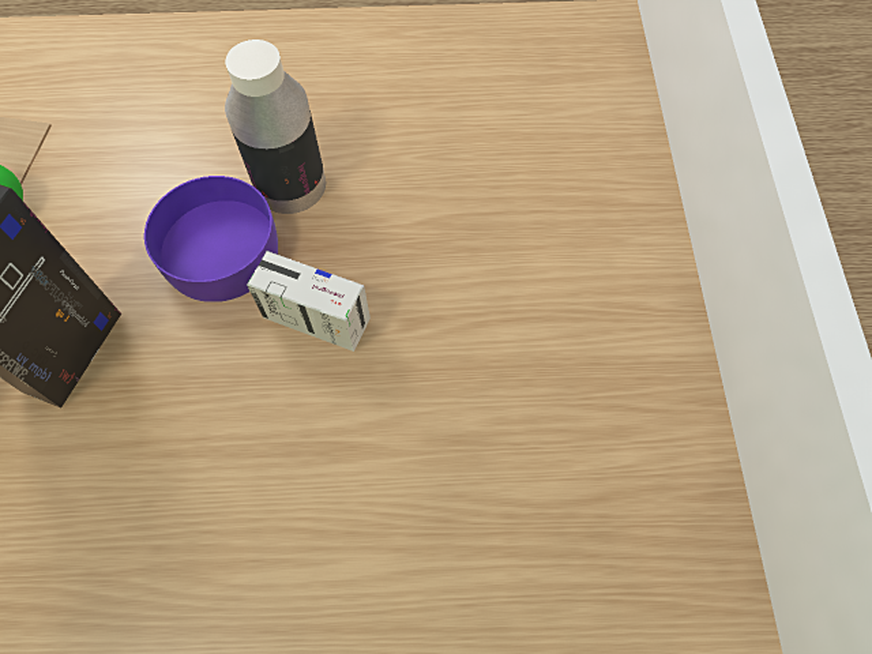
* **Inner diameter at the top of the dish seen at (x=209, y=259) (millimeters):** 77
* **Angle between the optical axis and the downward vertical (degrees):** 26
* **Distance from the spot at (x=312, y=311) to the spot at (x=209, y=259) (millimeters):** 102
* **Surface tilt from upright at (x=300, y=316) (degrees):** 0
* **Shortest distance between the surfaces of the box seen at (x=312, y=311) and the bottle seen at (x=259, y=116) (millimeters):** 56
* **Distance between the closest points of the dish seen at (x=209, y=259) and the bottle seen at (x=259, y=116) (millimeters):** 4
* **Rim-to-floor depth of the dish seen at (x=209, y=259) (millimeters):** 25
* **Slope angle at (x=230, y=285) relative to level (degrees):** 88
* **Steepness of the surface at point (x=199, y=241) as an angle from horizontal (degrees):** 0
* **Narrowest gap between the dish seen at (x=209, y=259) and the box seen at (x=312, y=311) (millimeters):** 11
